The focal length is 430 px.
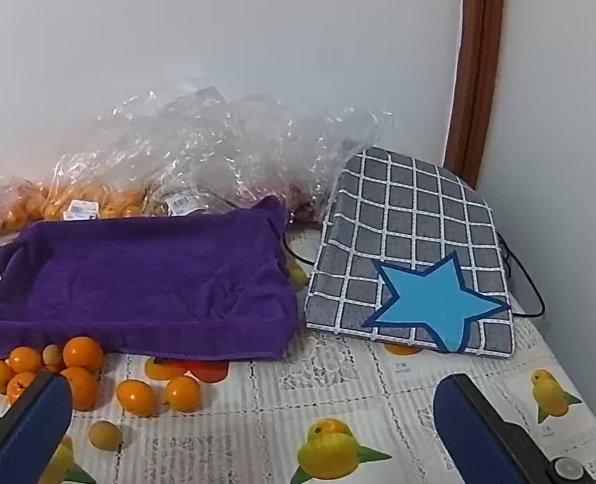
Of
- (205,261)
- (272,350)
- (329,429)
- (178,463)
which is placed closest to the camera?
(178,463)

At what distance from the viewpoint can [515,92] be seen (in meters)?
0.598

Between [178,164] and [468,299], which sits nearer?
[468,299]

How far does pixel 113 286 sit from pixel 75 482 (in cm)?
25.5

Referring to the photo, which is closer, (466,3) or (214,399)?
(214,399)

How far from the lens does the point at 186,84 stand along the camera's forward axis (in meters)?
0.627

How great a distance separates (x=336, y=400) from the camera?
1.230ft

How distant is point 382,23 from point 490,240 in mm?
384

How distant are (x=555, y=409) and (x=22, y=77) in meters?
0.861

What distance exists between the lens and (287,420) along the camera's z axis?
35.3 centimetres

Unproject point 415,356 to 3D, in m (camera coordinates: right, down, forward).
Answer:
(0.124, 0.117, 0.420)

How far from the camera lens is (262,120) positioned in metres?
0.519

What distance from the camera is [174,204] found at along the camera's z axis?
0.583m

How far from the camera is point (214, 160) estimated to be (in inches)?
24.01

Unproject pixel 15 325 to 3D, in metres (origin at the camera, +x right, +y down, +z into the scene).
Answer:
(-0.290, 0.086, 0.365)

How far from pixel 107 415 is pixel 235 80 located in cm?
52.1

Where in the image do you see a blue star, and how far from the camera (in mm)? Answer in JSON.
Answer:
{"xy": [436, 304], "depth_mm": 456}

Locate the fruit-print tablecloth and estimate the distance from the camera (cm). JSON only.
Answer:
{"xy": [217, 482], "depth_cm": 29.4}

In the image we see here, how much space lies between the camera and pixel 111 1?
0.529 meters
